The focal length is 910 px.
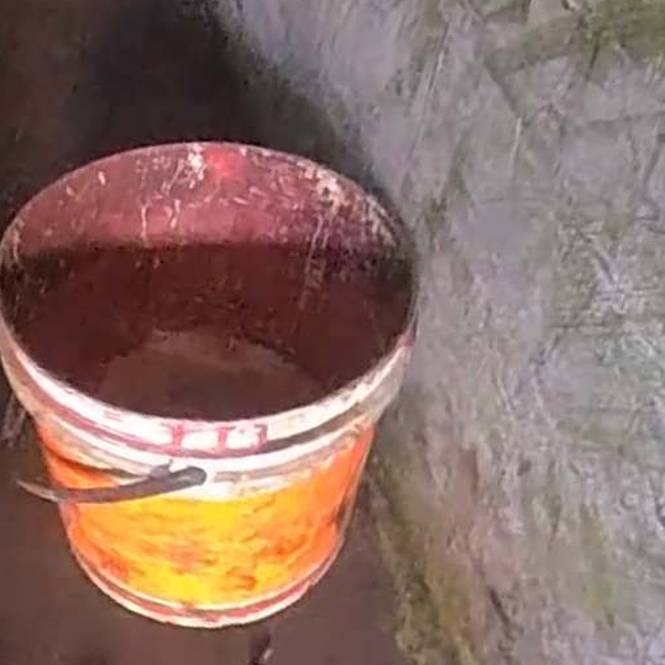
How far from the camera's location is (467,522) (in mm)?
436

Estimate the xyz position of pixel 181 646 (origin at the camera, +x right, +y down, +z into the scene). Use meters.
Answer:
(-0.083, 0.167, 0.489)

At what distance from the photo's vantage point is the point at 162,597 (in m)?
0.471

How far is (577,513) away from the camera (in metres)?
0.341

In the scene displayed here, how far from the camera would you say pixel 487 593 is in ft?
1.385

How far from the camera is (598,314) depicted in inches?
12.02

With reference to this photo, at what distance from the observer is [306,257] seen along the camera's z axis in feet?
1.714

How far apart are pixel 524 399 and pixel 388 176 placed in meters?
0.154

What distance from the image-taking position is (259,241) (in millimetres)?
525

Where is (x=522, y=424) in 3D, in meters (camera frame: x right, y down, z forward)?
(0.071, 0.035, 0.370)

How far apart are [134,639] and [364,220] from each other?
0.255 metres

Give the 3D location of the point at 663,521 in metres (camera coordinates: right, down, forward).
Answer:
(0.096, 0.055, 0.290)

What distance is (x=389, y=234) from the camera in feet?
1.503

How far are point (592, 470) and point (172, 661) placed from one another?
0.266 m

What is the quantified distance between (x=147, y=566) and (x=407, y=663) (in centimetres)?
14.7

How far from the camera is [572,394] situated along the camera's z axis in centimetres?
33.0
